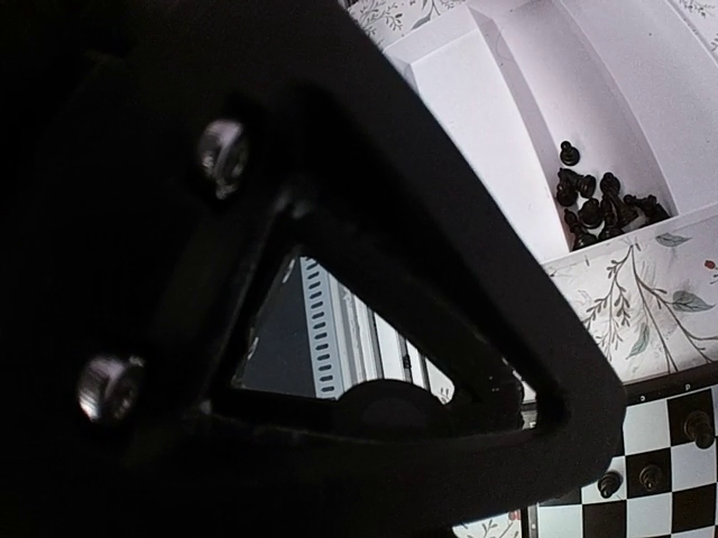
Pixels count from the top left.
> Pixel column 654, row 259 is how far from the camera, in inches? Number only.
8.2
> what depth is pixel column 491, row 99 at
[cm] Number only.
30.7
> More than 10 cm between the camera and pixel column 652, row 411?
yes
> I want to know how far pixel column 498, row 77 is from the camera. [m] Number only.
0.304
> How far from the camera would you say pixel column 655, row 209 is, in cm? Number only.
20.1
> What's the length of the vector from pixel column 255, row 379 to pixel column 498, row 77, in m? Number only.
0.425
